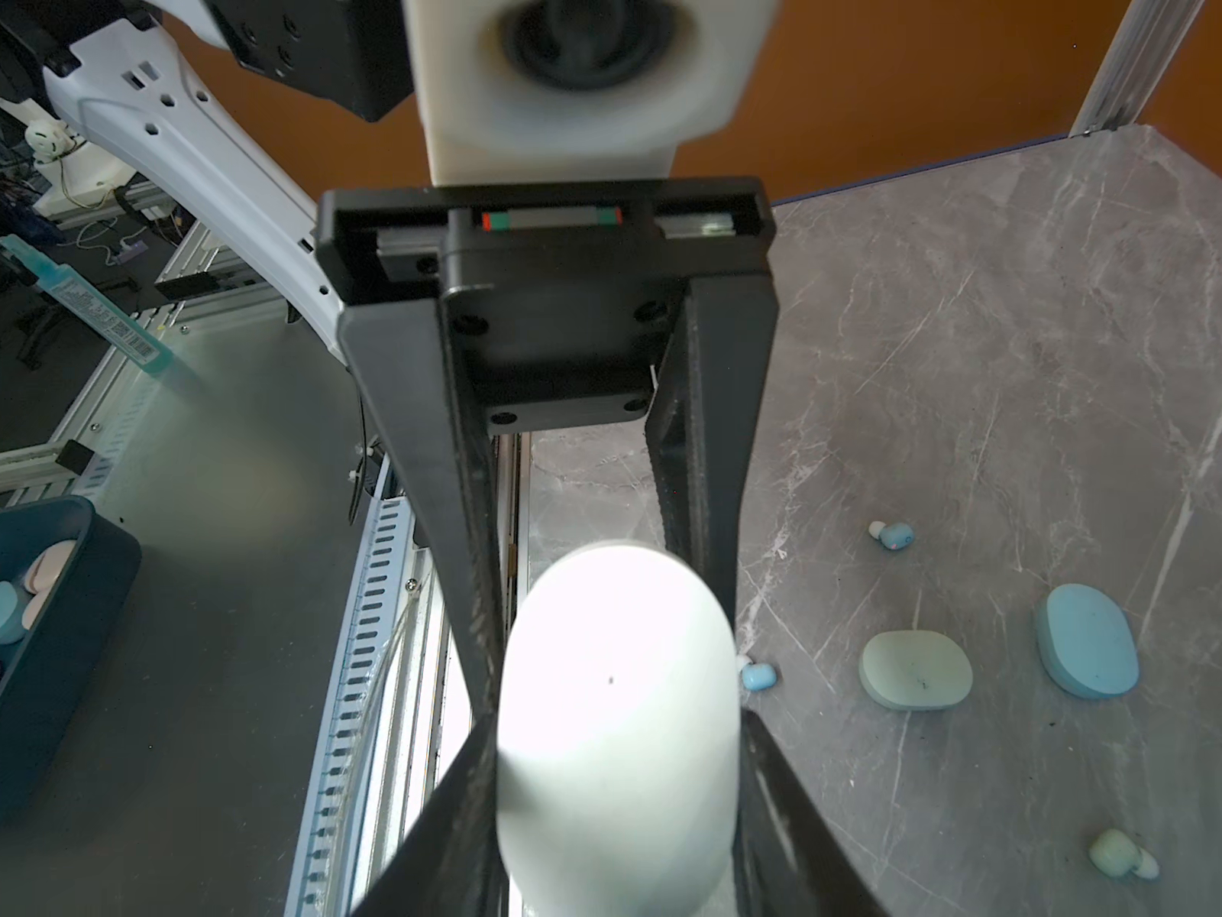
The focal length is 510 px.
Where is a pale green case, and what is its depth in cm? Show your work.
Pixel: (917, 670)
Edge pixels: (858, 670), (971, 670)
Size in pixels = 971 - 858 = 113 px
Actual size ≈ 6.3 cm
Depth = focal length × actual size / size in pixels = 510 × 6.3 / 113 = 28.4 cm
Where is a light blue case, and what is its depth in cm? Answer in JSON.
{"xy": [1085, 651], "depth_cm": 29.3}
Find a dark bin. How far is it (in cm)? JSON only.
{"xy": [92, 555], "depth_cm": 43.5}
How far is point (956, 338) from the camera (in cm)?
45.9
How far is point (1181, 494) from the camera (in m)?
0.353
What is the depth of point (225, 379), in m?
0.618
